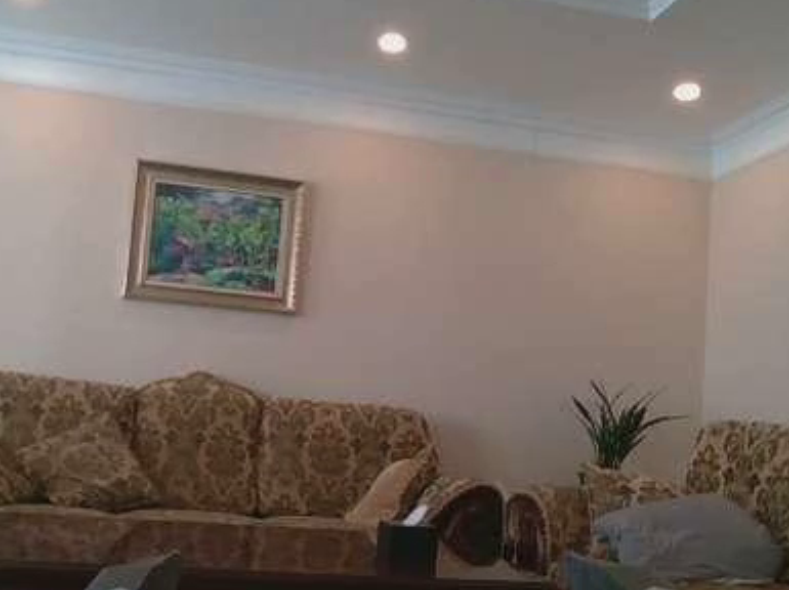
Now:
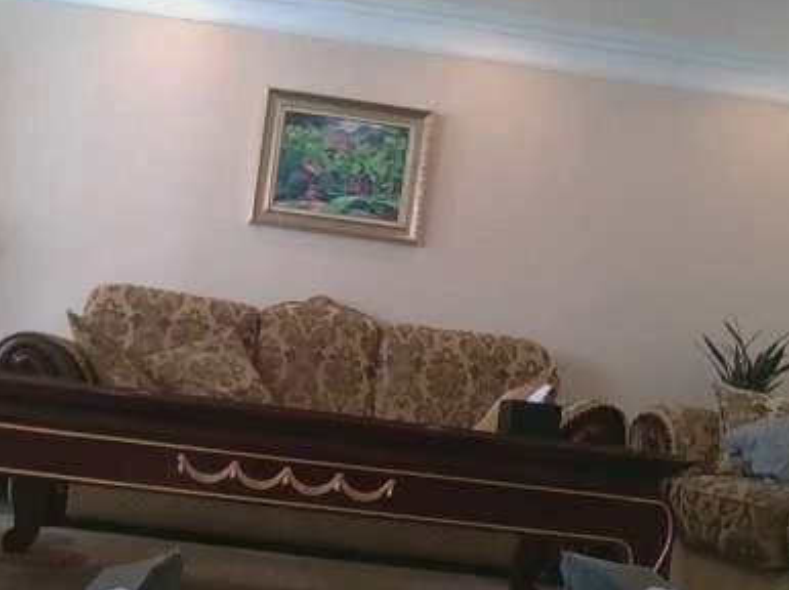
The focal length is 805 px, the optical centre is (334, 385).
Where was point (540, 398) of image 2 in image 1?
[414, 519]
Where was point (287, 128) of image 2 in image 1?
[159, 199]
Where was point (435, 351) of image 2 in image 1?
[317, 426]
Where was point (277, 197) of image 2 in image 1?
[151, 271]
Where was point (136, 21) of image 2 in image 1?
out of view
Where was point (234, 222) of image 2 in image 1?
[106, 297]
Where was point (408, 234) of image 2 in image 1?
[285, 305]
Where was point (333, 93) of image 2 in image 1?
[203, 164]
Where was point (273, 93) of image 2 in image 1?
[142, 164]
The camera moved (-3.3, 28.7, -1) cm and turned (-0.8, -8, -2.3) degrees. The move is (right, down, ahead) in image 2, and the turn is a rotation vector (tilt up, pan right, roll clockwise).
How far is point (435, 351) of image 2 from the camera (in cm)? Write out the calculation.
Same point in image 1: (317, 426)
Lens distortion: small
Corrected for the turn = (317, 426) rotated by (0.8, 8, 2.3) degrees = (428, 417)
Shift in y = 417 − 351 = 66 px
Pixels from centre = 417 − 385 = 32 px
Depth = (focal length × move down − pixels from centre × move ahead) ÷ shift = (805 × 28.7 − 32 × (-1)) ÷ 66 = (23103.5 − (-32)) ÷ 66 = 23135.5 ÷ 66 = 350.5 cm
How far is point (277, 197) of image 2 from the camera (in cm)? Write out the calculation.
Same point in image 1: (151, 271)
Lens distortion: small
Corrected for the turn = (151, 271) rotated by (0.8, 8, 2.3) degrees = (271, 257)
Shift in y = 257 − 197 = 60 px
Pixels from centre = 257 − 385 = -128 px
Depth = (focal length × move down − pixels from centre × move ahead) ÷ shift = (805 × 28.7 − (-128) × (-1)) ÷ 60 = (23103.5 − 128) ÷ 60 = 22975.5 ÷ 60 = 382.9 cm
